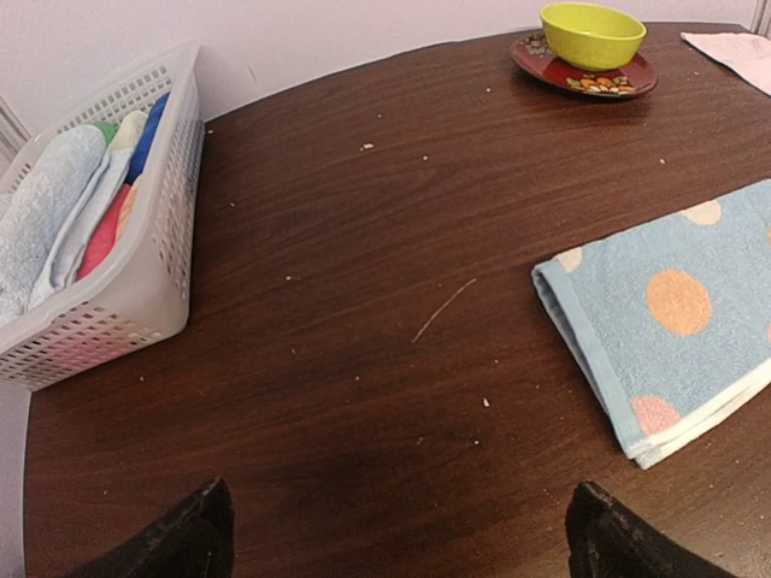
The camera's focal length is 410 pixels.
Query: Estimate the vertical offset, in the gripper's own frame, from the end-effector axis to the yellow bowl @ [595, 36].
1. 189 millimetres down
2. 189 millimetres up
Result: 2
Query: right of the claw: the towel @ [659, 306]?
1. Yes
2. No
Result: 1
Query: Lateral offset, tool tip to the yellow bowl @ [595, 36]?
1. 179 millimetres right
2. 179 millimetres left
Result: 1
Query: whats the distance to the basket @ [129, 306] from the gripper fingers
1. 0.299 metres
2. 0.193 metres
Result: 2
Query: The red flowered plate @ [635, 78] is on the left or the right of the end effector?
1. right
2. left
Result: 1
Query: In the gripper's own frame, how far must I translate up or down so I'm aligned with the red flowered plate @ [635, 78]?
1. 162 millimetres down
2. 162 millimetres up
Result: 2
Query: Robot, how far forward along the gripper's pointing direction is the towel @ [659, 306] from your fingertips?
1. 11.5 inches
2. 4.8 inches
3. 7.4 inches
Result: 2
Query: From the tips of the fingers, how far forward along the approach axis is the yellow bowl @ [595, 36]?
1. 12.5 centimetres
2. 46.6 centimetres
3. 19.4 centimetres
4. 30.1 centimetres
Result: 4
